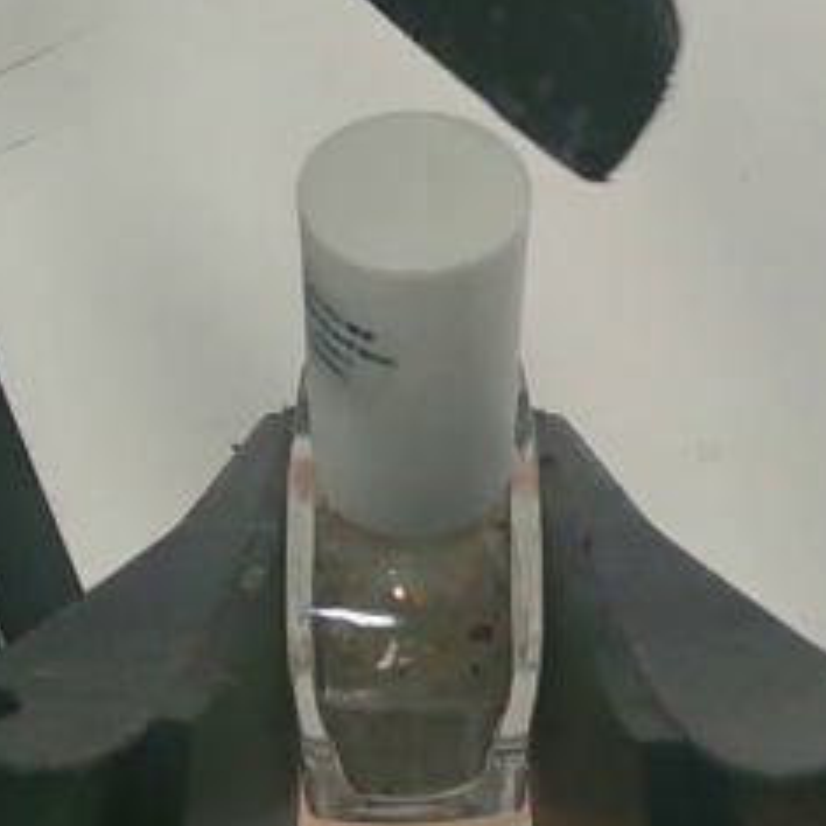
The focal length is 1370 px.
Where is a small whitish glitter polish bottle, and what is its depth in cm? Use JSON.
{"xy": [414, 519], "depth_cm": 10.9}
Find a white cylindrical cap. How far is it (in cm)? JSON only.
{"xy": [414, 197], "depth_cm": 9.4}
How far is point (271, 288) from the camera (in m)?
0.55
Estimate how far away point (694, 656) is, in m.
0.08
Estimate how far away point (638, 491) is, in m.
0.50
